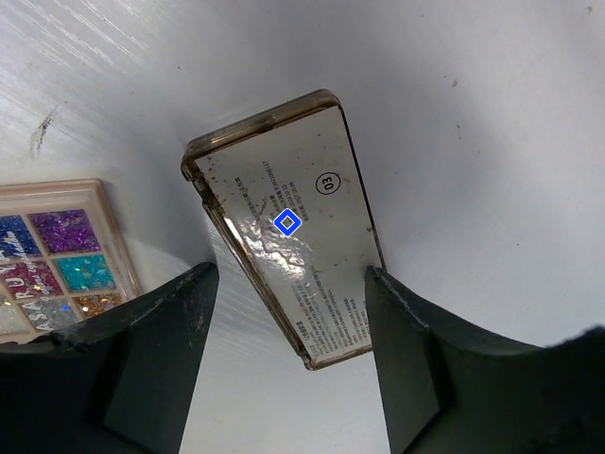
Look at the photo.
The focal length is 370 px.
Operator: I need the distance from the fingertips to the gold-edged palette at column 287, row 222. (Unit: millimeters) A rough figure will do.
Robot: 28
